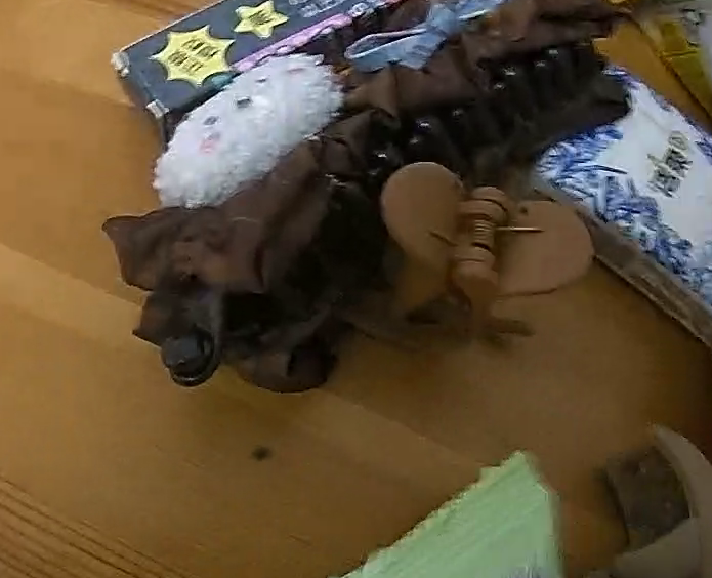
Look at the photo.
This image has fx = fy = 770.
In camera coordinates, point <535, 249> has a depth of 5 inches.
A string stretched from point <546, 158> to point <278, 215> would measure 3 inches.
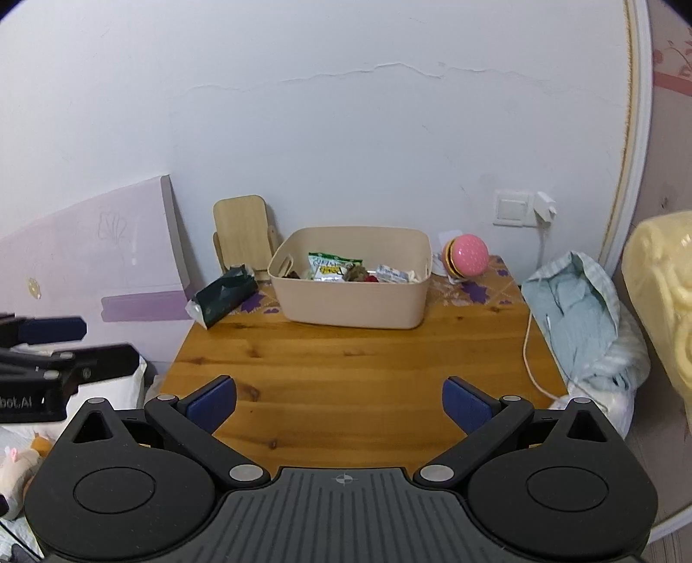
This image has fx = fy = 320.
In camera coordinates, point <248, 140> has a depth of 24 inches.
A string stretched from point <222, 142> to point <392, 500> would measure 29 inches.
